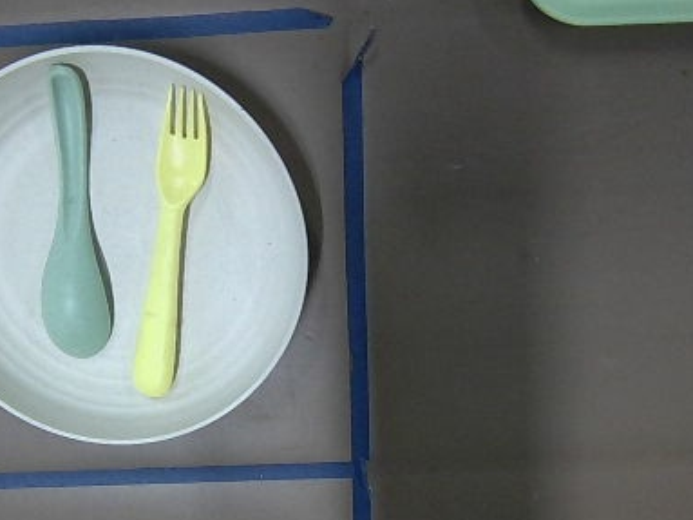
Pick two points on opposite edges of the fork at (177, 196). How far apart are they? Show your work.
Physical size ≈ 16.0 cm
Endpoints: (155, 397), (190, 89)
Apparent size = √((190 − 155)² + (397 − 89)²) = 310 px
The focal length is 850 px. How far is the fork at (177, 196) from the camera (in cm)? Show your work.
Distance from the camera = focal length × physical size ÷ apparent size = 850 × 16.0 ÷ 310 = 43.9 cm
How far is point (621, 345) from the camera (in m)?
0.45
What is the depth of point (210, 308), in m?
0.45
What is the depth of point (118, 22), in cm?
41.2
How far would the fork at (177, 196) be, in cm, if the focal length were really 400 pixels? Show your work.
Distance from the camera = focal length × physical size ÷ apparent size = 400 × 16.0 ÷ 310 = 20.6 cm
